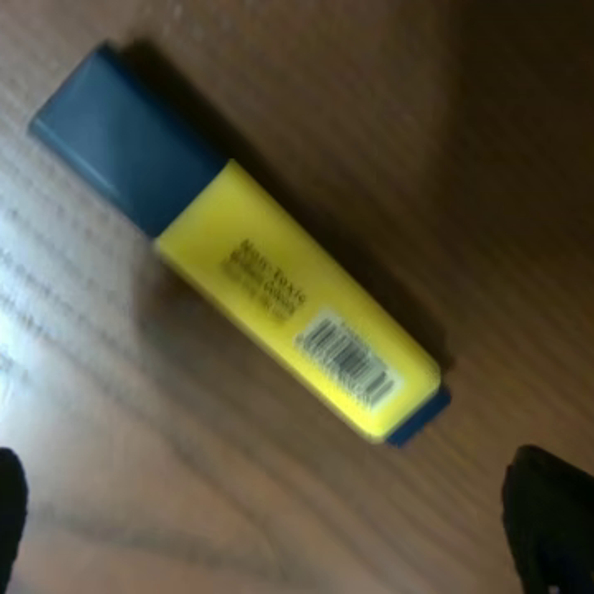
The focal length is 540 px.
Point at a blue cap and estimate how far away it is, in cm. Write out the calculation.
Pixel: (117, 134)
Edges: (63, 82), (188, 202)
Size in the image = sqrt((188 - 63)**2 + (202 - 82)**2) = 173 px
Physical size ~ 3.3 cm
Distance from the camera = focal length * physical size / size in the image = 540 * 3.3 / 173 = 10.3 cm
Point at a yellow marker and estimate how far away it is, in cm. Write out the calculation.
Pixel: (235, 245)
Edges: (66, 82), (422, 425)
Size in the image = sqrt((422 - 66)**2 + (425 - 82)**2) = 494 px
Physical size ~ 11.3 cm
Distance from the camera = focal length * physical size / size in the image = 540 * 11.3 / 494 = 12.4 cm
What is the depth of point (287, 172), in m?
0.13
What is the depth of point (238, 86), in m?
0.12
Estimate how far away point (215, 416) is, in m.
0.14
